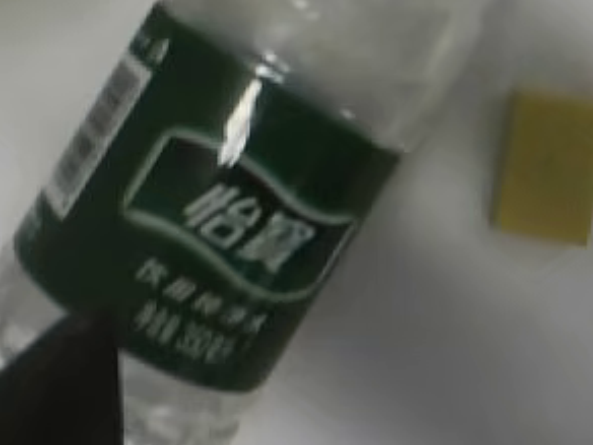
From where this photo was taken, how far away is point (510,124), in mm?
220 mm

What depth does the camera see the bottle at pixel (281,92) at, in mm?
176 mm

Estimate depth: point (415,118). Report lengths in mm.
198 mm

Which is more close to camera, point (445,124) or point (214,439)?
Point (214,439)

